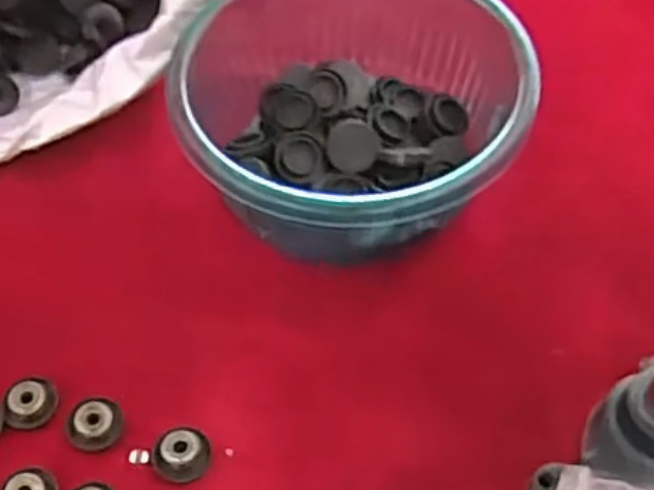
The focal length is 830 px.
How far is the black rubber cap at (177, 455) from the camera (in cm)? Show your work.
Endpoints: (151, 455), (211, 455)
Physical size ≈ 3.3 cm
Apparent size = 211 - 151 = 60 px
Distance = focal length × physical size / apparent size = 830 × 3.3 / 60 = 45.6 cm
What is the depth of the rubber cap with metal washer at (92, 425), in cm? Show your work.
Endpoints: (67, 425), (123, 425)
Physical size ≈ 3.2 cm
Apparent size = 123 - 67 = 56 px
Distance = focal length × physical size / apparent size = 830 × 3.2 / 56 = 47.4 cm
